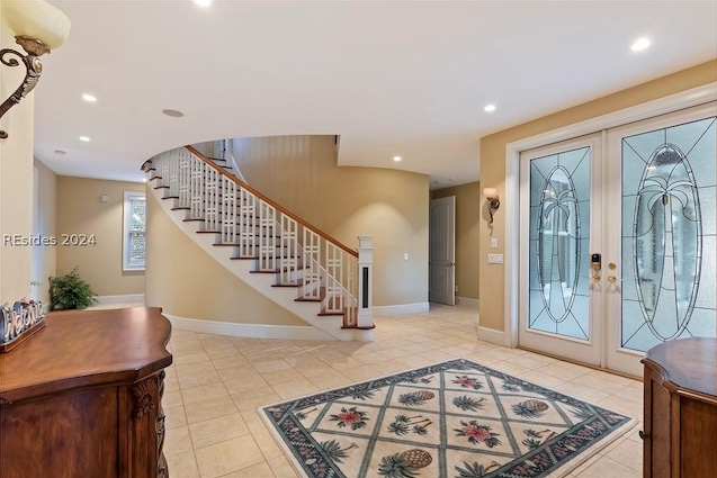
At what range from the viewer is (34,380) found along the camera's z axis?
811 millimetres

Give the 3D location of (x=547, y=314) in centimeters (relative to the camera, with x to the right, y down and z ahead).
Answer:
(213, 85, 376)

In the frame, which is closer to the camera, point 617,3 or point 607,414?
point 617,3

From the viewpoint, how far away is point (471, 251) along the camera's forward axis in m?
7.03

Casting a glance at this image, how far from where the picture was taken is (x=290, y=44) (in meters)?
2.35

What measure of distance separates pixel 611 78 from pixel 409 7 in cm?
205

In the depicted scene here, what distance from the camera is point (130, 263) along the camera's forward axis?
23.9 ft

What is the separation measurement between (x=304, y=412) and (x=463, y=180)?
5782 mm

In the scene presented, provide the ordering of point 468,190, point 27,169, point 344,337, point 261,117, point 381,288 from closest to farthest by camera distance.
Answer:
point 27,169 < point 261,117 < point 344,337 < point 381,288 < point 468,190

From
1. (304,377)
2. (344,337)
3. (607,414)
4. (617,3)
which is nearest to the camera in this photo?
(617,3)

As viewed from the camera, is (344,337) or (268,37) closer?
(268,37)

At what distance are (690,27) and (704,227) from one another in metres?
1.53

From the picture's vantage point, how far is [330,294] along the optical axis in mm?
4610

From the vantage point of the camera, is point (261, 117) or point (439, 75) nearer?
point (439, 75)

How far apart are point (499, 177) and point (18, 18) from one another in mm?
4214

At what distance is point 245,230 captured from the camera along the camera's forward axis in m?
4.85

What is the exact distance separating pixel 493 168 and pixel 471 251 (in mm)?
3101

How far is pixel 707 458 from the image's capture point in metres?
0.90

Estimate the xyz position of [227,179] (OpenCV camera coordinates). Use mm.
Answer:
(-1818, -833, 4664)

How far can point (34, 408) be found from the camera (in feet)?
2.67

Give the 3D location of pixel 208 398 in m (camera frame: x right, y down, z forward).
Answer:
(-1.20, 1.29, 2.69)

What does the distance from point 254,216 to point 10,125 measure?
10.7 ft

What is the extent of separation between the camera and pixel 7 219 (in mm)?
1287
